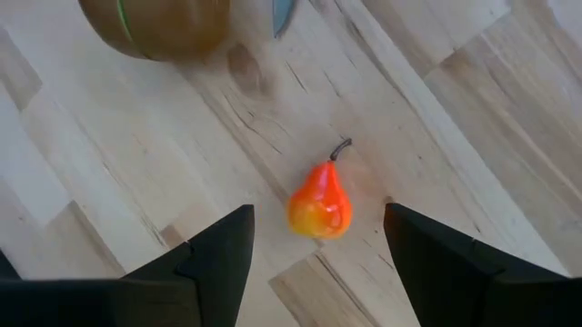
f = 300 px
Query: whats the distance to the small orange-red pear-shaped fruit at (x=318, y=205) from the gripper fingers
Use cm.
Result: 3.2 centimeters, roughly.
